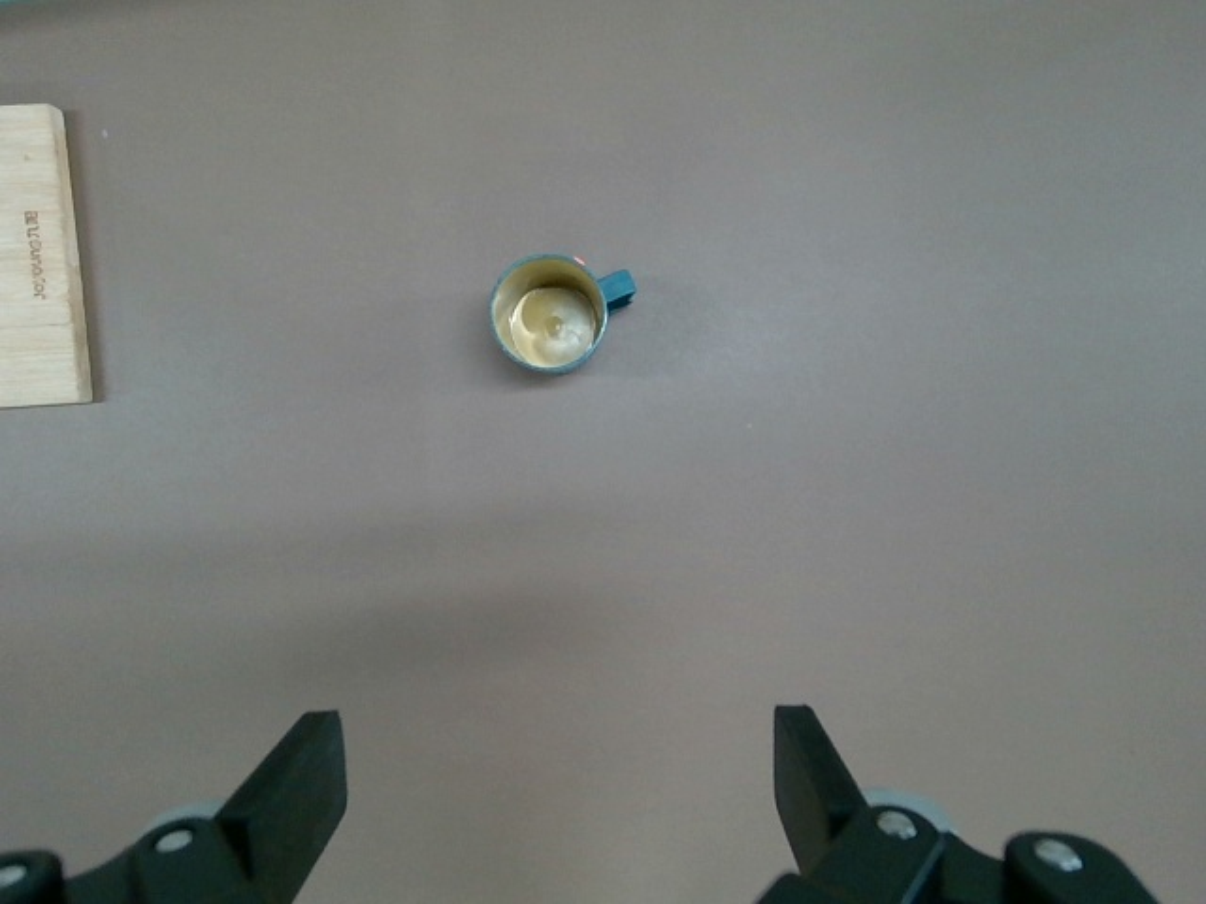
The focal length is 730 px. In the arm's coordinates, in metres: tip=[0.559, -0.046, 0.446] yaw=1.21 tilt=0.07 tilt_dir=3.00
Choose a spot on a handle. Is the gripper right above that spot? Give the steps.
Handle: at (617, 287)
Where the gripper would land: (598, 501)
Gap right in the image ≈ 0.017 m
Gap up in the image ≈ 0.169 m
Image right, in the arm's axes = (cos(yaw), sin(yaw)) = (cos(1.21), sin(1.21)) = (0.353, 0.936)
Image up, in the arm's axes = (-sin(yaw), cos(yaw)) = (-0.936, 0.353)
Move = gap right * image right + gap up * image up = 0.017 * (0.353, 0.936) + 0.169 * (-0.936, 0.353) = (-0.152, 0.076) m
New position = tip + move = (0.559, -0.046) + (-0.152, 0.076) = (0.407, 0.030) m
Distance to move = sqrt((-0.152)^2 + 0.076^2) = 0.170 m
Lined up (within 0.02 m)? 0.170 >= 0.02, so no
